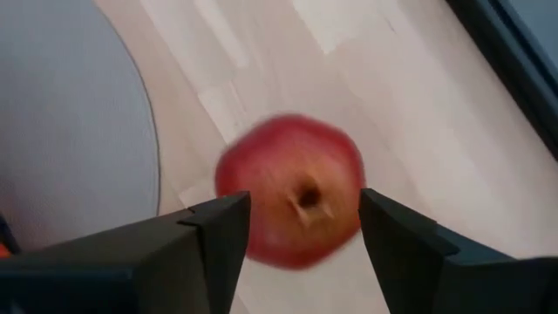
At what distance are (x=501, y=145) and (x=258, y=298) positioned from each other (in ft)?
0.64

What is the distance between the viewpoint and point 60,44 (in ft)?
0.63

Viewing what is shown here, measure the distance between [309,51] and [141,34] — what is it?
0.12 meters

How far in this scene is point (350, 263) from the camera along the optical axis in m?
0.18

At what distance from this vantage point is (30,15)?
195mm

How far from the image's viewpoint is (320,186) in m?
0.11

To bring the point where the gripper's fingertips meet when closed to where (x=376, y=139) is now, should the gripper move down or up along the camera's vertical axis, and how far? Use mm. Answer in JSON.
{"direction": "up", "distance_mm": 29}

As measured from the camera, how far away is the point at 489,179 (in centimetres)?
18.8

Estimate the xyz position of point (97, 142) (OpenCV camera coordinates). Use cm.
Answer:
(-12.4, -0.8, 18.9)

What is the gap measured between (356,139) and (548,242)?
5.75 inches

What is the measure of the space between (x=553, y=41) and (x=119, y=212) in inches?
12.08

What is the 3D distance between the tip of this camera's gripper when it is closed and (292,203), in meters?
0.005

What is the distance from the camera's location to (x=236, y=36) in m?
0.20

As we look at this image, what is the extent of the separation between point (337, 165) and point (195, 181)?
0.11 m

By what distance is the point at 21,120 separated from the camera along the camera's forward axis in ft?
0.62

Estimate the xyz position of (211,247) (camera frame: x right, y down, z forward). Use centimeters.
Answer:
(-1.5, 2.1, 6.2)

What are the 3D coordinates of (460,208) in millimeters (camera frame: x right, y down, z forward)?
(123, 37, 187)

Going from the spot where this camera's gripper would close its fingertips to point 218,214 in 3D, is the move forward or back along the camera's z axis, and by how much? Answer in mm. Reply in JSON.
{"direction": "back", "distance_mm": 31}

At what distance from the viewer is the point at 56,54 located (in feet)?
0.63

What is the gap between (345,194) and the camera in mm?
116

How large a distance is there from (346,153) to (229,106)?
9.8 centimetres

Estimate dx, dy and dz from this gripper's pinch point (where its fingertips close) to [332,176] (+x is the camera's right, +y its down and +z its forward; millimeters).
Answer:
(12, -9, 6)
